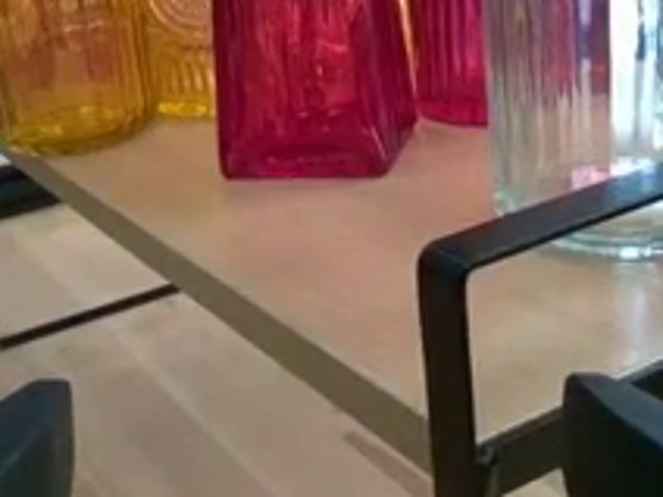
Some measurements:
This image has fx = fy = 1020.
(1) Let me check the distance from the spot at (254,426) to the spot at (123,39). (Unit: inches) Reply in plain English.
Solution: The spot at (254,426) and the spot at (123,39) sit about 7.4 inches from each other.
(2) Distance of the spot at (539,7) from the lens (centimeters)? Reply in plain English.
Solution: Looking through the camera, the spot at (539,7) is about 22.4 centimeters away.
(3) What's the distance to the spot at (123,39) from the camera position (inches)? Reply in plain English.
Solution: Seen from the camera, the spot at (123,39) lies at a depth of 13.9 inches.
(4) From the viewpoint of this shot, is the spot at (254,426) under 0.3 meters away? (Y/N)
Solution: N
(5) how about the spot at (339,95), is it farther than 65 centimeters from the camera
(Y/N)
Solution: N
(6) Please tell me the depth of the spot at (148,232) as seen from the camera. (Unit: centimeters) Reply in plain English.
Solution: The distance from the camera to the spot at (148,232) is 27.8 centimeters.
